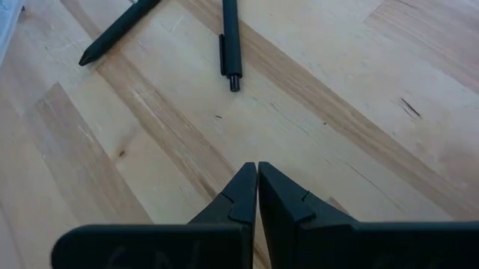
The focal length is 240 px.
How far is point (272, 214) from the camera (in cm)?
8.1
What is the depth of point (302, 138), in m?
0.139
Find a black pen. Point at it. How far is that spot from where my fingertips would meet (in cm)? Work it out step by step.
Where the fingertips would meet: pixel (261, 175), depth ≈ 10.9 cm
Black pen: pixel (230, 47), depth ≈ 15.5 cm
Forward = object depth - fingertip depth = 15.5 - 10.9 = 4.6 cm
Right of the fingertips ≈ -1.5 cm
Down from the fingertips ≈ -7.3 cm
Distance = √(forward² + right² + down²) = √(4.6² + (-1.5)² + (-7.3)²) = 8.8 cm
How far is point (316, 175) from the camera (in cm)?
13.3
